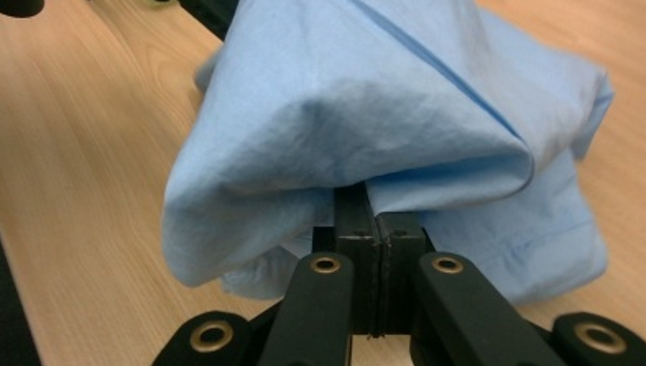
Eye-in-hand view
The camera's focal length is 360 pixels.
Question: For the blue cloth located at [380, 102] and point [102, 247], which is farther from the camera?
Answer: point [102, 247]

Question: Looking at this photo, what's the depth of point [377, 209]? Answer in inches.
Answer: 3.6

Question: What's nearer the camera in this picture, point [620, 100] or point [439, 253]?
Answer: point [439, 253]

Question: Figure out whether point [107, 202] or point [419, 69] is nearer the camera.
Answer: point [419, 69]

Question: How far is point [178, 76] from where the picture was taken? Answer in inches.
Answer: 10.4

